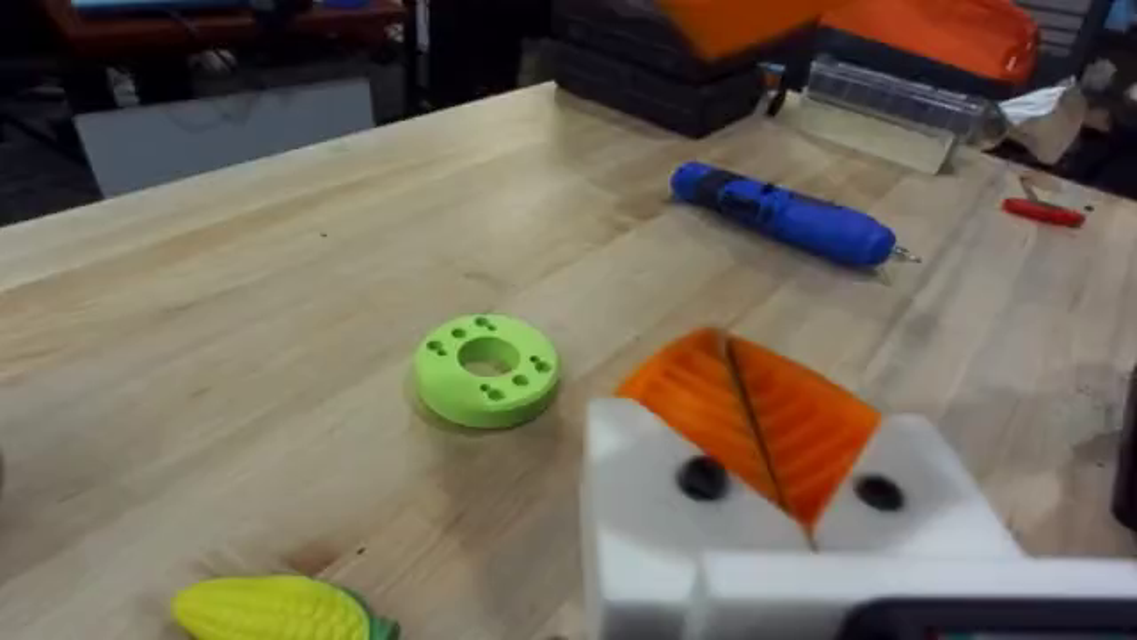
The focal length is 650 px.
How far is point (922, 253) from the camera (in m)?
0.614
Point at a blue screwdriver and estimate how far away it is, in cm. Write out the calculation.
Position in the image: (803, 221)
Endpoints: (671, 178), (919, 261)
Size in pixels = √((919 - 671)² + (261 - 178)²) = 262 px
Physical size ≈ 24.2 cm
Depth = focal length × physical size / size in pixels = 650 × 24.2 / 262 = 60.0 cm
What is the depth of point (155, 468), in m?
0.336
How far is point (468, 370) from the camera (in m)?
0.416
